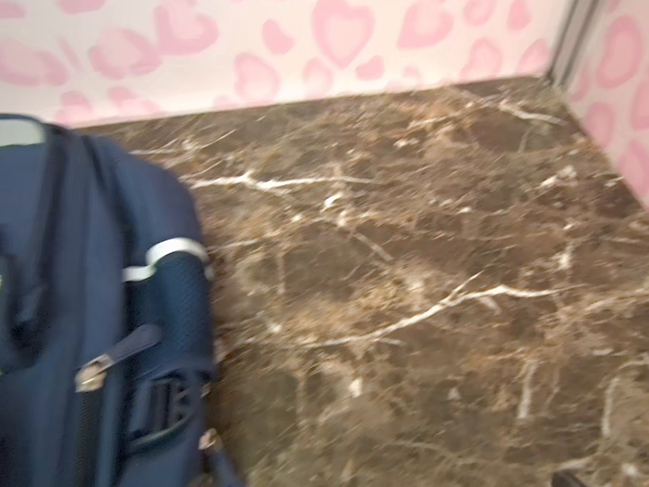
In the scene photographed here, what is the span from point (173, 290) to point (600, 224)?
0.355m

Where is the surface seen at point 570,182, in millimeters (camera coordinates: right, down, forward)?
(248, -57, 325)

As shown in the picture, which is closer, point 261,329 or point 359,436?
point 359,436

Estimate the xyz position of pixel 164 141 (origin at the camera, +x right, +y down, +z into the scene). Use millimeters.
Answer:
(-175, -106, 442)

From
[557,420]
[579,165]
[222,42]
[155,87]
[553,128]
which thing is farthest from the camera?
[155,87]

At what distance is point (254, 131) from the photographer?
435 millimetres

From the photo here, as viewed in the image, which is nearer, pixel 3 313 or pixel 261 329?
pixel 3 313

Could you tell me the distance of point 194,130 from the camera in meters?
0.450

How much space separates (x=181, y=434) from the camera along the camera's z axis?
7.95 inches

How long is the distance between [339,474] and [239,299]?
14.7 cm

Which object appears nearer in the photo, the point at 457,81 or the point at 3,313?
the point at 3,313

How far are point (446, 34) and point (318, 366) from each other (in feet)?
1.356

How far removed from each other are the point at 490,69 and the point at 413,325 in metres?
0.388

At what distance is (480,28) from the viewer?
1.440 feet

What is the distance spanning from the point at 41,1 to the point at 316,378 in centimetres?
45.6

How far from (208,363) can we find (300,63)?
37.1 cm

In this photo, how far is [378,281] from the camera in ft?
0.949

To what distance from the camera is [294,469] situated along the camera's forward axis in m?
0.217

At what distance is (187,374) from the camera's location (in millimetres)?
221

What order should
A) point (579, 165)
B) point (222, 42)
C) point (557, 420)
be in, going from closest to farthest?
point (557, 420)
point (579, 165)
point (222, 42)

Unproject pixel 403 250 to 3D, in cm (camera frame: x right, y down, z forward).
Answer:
(7.1, 0.7, 30.5)

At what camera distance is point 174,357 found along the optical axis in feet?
0.730

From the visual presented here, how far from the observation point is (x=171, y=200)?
29.0 cm
